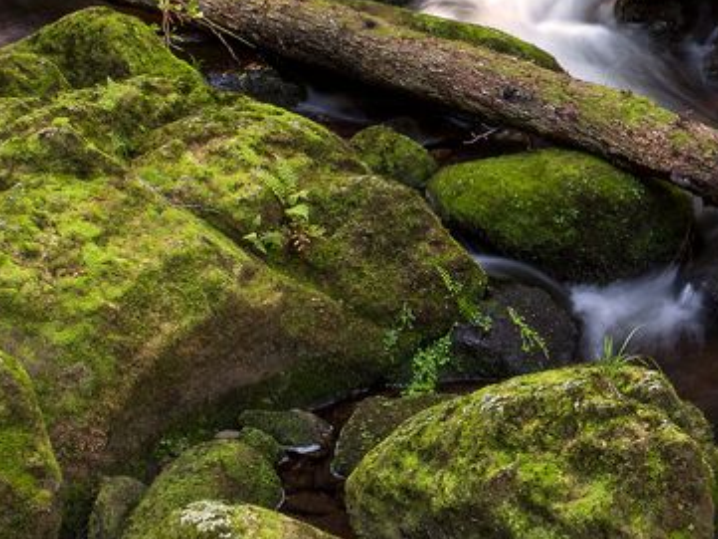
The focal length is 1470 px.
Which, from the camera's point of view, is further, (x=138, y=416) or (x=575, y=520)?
(x=138, y=416)

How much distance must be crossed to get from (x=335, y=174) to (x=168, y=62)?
1.93m

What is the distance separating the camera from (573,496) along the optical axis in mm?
6544

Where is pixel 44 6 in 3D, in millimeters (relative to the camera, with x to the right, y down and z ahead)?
(-2649, -2242, 13071)

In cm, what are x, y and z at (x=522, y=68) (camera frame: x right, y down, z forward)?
(110, -136, 991)

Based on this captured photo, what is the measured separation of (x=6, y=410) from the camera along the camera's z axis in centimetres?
720

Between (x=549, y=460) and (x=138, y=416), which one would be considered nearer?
(x=549, y=460)

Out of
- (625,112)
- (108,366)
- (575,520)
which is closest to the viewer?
(575,520)

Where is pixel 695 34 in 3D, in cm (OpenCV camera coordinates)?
(267, -188, 1152)

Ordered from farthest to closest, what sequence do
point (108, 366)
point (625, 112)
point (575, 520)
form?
point (625, 112)
point (108, 366)
point (575, 520)

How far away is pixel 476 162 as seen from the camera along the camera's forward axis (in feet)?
31.7

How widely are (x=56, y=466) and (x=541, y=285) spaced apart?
3422 mm

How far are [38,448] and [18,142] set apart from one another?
2.16m

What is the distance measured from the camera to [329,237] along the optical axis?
28.0 feet

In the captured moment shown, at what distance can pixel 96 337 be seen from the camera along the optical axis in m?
7.78

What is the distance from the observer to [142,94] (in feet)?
30.8

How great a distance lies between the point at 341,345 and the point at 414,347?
0.47 m

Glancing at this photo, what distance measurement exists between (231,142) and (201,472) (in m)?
2.28

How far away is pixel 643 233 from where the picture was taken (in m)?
9.15

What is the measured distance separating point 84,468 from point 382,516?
163 cm

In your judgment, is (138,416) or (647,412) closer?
(647,412)

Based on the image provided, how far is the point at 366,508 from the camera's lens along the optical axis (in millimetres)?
7136

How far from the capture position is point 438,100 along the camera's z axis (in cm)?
1035
